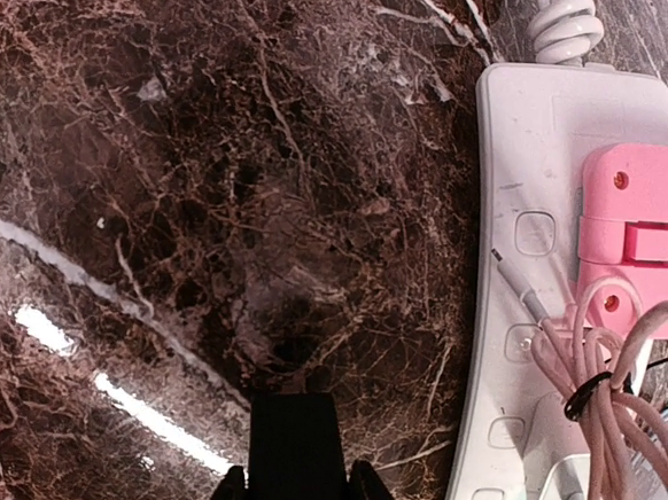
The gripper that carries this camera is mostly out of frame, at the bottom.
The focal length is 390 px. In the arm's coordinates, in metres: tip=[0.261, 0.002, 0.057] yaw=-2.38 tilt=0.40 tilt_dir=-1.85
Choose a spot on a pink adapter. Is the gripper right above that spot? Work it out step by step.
Pink adapter: pixel (623, 235)
Where the gripper would land: (300, 480)
Offset right in the image ≈ 0.114 m
Offset up in the image ≈ 0.060 m
Image right, in the arm's axes = (cos(yaw), sin(yaw)) = (cos(-2.38), sin(-2.38)) = (-0.724, -0.690)
Image up, in the arm's axes = (-sin(yaw), cos(yaw)) = (0.690, -0.724)
Move = offset right × image right + offset up × image up = 0.114 × (-0.724, -0.690) + 0.060 × (0.690, -0.724) = (-0.041, -0.122) m
New position = tip + move = (0.261, 0.002) + (-0.041, -0.122) = (0.220, -0.120) m
Length of the move = √((-0.041)² + (-0.122)²) = 0.129 m
Lined up (within 0.02 m)? 0.129 ≥ 0.02, so no
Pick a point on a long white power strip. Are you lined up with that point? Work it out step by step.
Long white power strip: pixel (546, 116)
Where the gripper would land: (300, 480)
Offset right in the image ≈ 0.104 m
Offset up in the image ≈ 0.101 m
Image right, in the arm's axes = (cos(yaw), sin(yaw)) = (cos(-2.38), sin(-2.38)) = (-0.724, -0.690)
Image up, in the arm's axes = (-sin(yaw), cos(yaw)) = (0.690, -0.724)
Move = offset right × image right + offset up × image up = 0.104 × (-0.724, -0.690) + 0.101 × (0.690, -0.724) = (-0.006, -0.145) m
New position = tip + move = (0.261, 0.002) + (-0.006, -0.145) = (0.255, -0.143) m
Length of the move = √((-0.006)² + (-0.145)²) = 0.145 m
Lined up (within 0.02 m)? 0.145 ≥ 0.02, so no
